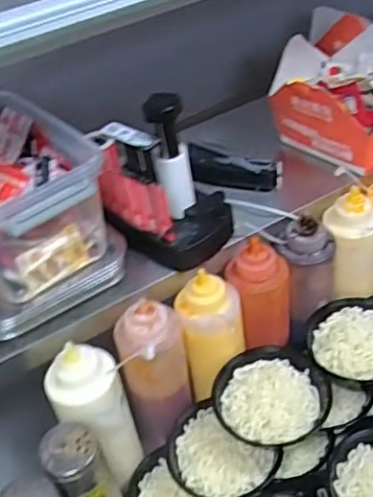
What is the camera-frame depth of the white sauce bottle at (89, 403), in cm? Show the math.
Edges: (68, 341), (120, 487)
True span across the view ≈ 18.3 cm
Span in the image = √((120 - 68)² + (487 - 341)²) = 155 px
Focal length ≈ 620 px
Distance from the camera = focal length · true span / span in the image = 620 · 18.3 / 155 = 73.2 cm
